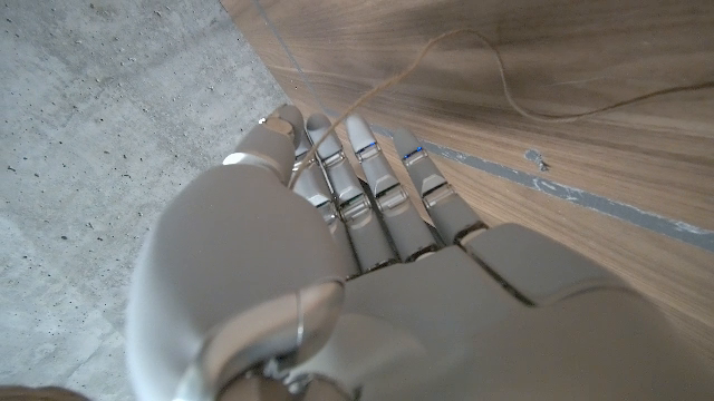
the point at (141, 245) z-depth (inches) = 25.5
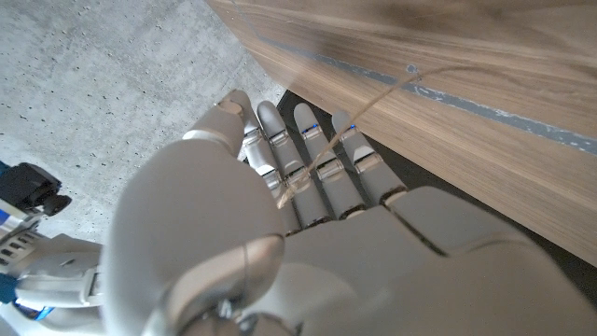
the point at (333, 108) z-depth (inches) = 22.8
